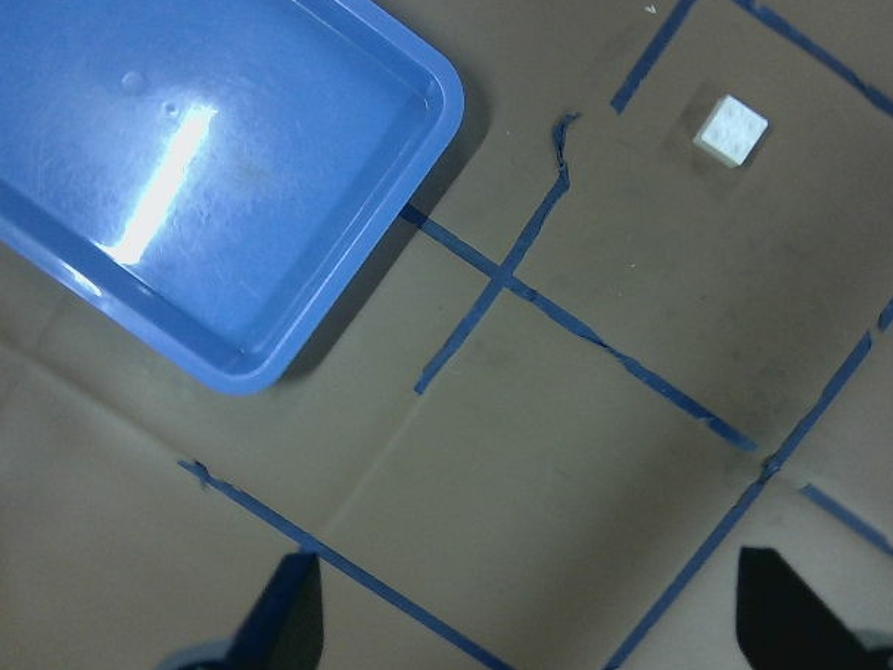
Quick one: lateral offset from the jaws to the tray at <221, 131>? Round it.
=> left by 19 centimetres
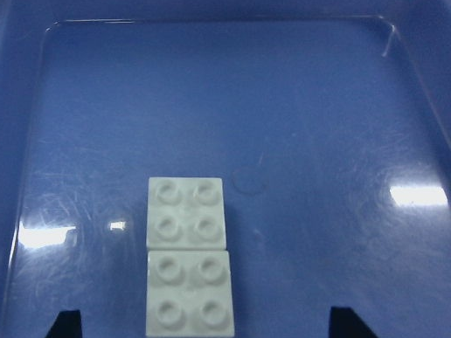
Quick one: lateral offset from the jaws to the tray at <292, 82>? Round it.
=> right by 6 centimetres
